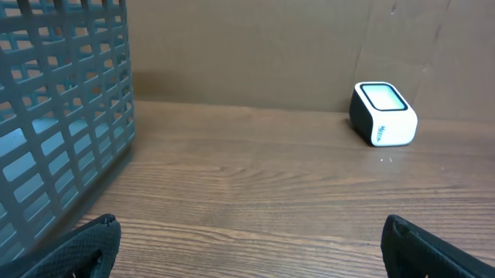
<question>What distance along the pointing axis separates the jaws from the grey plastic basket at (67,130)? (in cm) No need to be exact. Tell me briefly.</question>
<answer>Close to 16 cm.</answer>
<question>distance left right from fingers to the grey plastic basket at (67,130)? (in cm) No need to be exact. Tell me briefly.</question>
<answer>18 cm left.</answer>
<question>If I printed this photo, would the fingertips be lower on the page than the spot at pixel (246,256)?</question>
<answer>No.</answer>
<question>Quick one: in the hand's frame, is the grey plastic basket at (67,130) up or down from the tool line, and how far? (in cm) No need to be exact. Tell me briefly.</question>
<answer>Move 3 cm down.</answer>
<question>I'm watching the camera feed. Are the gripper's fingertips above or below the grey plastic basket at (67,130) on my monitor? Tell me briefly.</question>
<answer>In the photo, the gripper's fingertips are below the grey plastic basket at (67,130).</answer>
